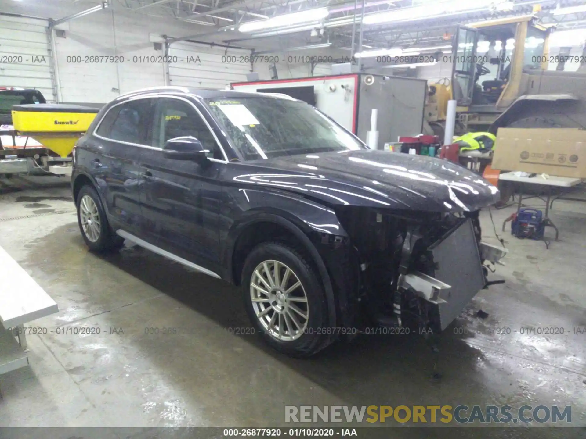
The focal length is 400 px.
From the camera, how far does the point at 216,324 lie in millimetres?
2926

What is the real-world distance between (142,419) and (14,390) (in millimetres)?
825

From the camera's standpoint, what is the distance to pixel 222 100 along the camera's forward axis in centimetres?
294

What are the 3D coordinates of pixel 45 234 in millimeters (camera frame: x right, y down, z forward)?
(-3064, 187, 4996)

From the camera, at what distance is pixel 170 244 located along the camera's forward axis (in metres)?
3.12

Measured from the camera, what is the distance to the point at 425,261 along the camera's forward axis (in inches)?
86.1

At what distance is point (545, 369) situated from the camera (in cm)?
245

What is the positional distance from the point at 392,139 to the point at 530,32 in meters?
3.69

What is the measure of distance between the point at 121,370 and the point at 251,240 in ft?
3.58

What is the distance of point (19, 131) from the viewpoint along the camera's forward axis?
271 inches

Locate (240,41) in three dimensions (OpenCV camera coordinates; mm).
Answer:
(-2010, -6838, 15508)

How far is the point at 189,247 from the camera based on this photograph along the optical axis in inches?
116

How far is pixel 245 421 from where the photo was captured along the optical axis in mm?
2016

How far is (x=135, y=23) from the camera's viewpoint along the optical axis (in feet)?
42.2

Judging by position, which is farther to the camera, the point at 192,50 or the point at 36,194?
the point at 192,50

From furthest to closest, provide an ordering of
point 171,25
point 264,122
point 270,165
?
point 171,25, point 264,122, point 270,165

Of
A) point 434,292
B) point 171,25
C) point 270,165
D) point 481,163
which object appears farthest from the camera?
point 171,25

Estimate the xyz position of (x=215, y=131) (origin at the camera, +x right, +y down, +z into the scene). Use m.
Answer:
(-0.52, -0.59, 2.70)

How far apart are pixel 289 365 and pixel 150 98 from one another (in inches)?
93.5

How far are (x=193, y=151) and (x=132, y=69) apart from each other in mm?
12145

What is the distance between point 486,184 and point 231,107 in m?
1.78

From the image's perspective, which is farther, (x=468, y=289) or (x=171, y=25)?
(x=171, y=25)

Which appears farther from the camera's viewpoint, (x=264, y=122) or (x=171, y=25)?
(x=171, y=25)
